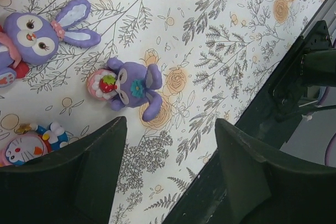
Am I, at my fingertips, closer than 5 cm to the bigger purple bunny at 38,36? Yes or no?
Answer:
No
Compare the strawberry cake at 101,85 and the blue-and-white cat at 30,146: which is nearer the fingertips?
Answer:
The strawberry cake
